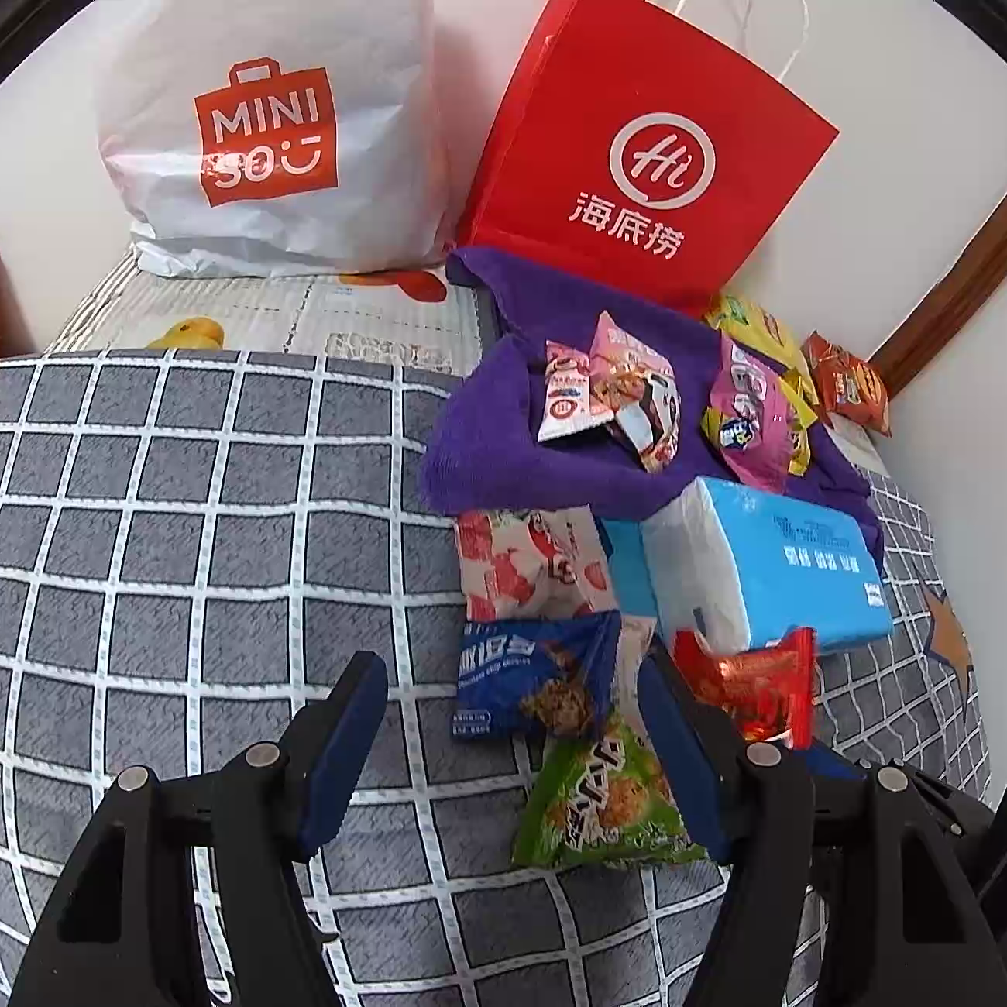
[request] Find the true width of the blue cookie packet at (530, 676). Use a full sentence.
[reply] To fit around the blue cookie packet at (530, 676), the fingers should spread 5.9 cm.
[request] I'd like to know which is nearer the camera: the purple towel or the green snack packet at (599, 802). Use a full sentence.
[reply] In this photo, of the purple towel and the green snack packet at (599, 802), the one closer to the camera is the green snack packet.
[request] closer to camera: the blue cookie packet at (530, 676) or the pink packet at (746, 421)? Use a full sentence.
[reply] From the camera's viewpoint, the closer of the blue cookie packet at (530, 676) and the pink packet at (746, 421) is the blue cookie packet.
